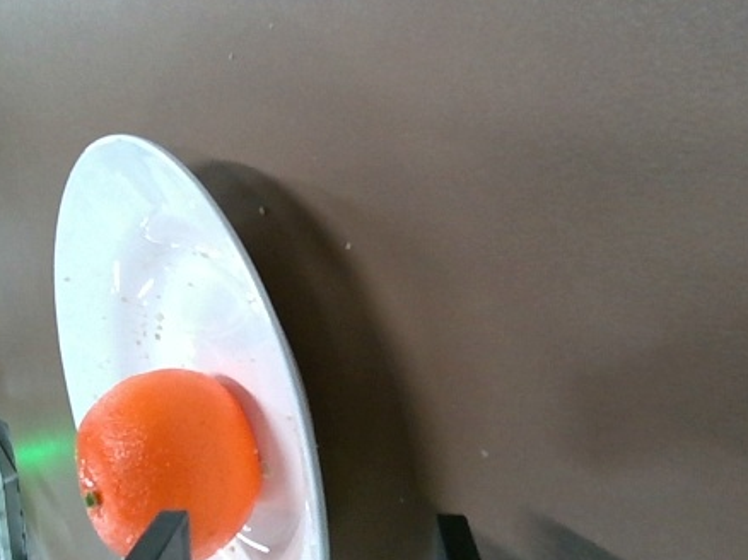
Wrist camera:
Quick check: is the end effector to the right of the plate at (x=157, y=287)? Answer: Yes.
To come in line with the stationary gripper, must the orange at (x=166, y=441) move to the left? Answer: No.
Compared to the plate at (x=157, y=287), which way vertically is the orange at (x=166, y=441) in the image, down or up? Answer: down
